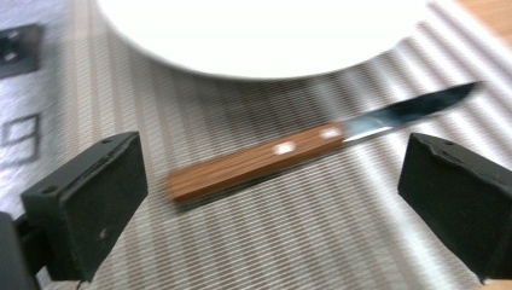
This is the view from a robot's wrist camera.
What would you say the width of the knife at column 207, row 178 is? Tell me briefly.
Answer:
Measured across, the knife at column 207, row 178 comes to 14mm.
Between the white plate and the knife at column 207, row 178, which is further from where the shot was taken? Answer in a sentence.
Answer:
Comparing how far the knife at column 207, row 178 and the white plate are from the camera, the farther is the white plate.
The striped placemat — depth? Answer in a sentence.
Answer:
The distance between the lens and the striped placemat is 127mm.
